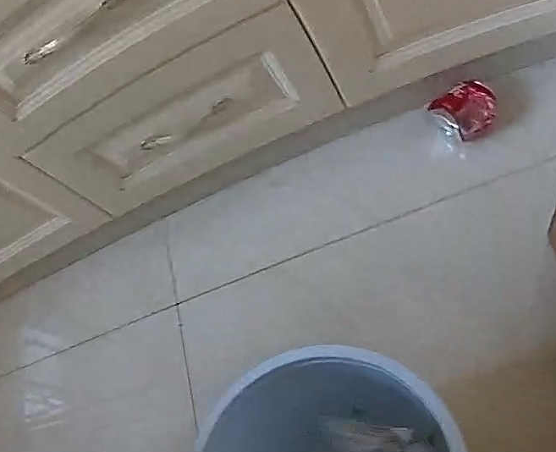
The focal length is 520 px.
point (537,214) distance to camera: 26.5 inches.
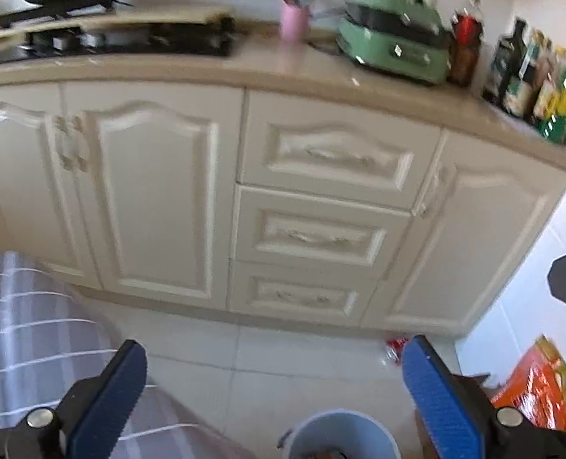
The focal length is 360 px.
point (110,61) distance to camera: 24.2 inches.
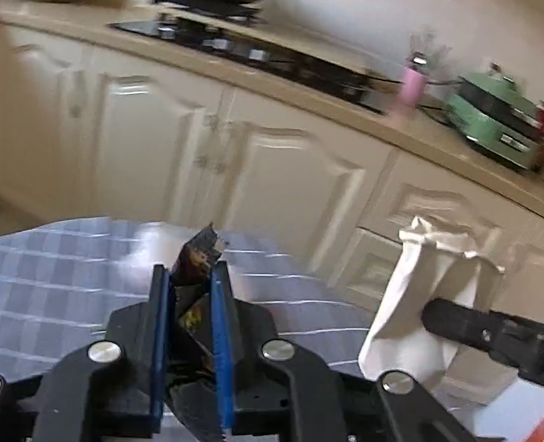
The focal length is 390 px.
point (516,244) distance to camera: 35.0 inches.
